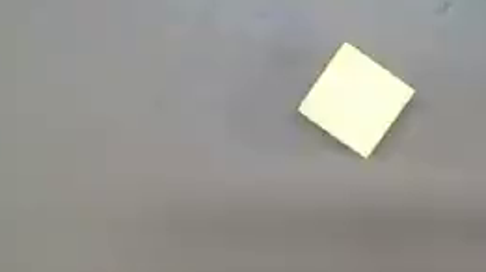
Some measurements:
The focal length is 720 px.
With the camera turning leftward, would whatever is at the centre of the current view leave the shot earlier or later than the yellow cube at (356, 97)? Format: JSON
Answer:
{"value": "later"}
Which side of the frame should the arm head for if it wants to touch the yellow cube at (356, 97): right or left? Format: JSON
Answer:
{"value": "right"}
